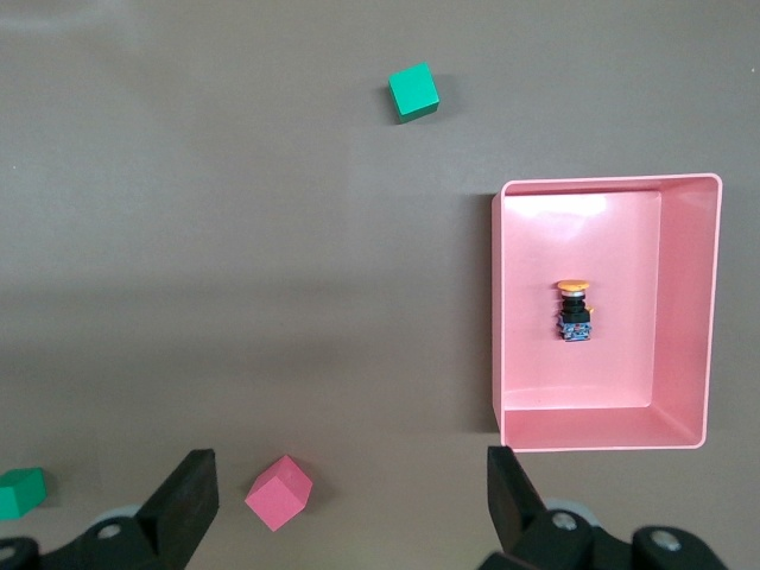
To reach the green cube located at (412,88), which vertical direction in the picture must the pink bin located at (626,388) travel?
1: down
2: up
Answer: 2
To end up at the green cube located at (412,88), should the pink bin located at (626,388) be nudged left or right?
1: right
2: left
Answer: 2
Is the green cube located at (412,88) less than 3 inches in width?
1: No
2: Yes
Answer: 2
